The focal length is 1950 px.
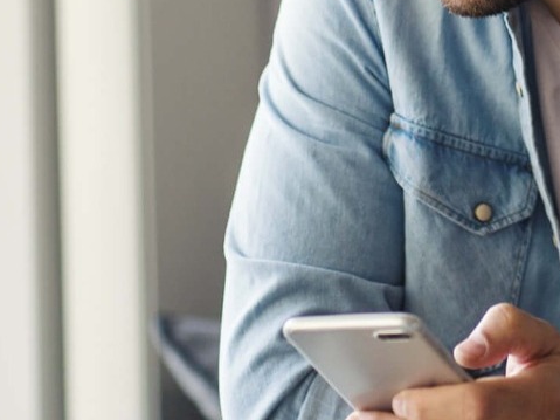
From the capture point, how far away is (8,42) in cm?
278

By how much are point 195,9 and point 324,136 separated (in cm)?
128

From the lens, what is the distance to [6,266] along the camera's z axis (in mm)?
2841

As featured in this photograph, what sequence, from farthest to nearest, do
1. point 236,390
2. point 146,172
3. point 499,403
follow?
1. point 146,172
2. point 236,390
3. point 499,403

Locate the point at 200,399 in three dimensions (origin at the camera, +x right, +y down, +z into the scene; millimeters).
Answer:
(-103, 249, 2596)

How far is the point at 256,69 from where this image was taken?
2.84m

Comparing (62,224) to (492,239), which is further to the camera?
(62,224)

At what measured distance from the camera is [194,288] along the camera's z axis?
2850 millimetres

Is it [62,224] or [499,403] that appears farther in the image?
[62,224]

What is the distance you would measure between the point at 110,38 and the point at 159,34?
0.23ft

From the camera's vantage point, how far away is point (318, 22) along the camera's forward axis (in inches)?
62.1

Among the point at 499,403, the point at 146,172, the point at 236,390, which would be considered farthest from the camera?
the point at 146,172

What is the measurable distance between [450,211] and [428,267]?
51 mm

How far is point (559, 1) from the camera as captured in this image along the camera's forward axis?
1566 millimetres

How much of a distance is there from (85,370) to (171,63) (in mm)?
464

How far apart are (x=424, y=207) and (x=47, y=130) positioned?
54.1 inches

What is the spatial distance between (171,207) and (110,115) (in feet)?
0.51

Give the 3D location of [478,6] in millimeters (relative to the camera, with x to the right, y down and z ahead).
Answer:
(151, -155, 1477)

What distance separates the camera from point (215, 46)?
2.81 metres

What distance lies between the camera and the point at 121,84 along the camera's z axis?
2.75 metres

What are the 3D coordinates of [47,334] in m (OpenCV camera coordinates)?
(-0.33, 0.18, 2.85)

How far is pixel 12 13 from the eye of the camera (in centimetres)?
277

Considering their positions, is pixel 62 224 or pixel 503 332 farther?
pixel 62 224
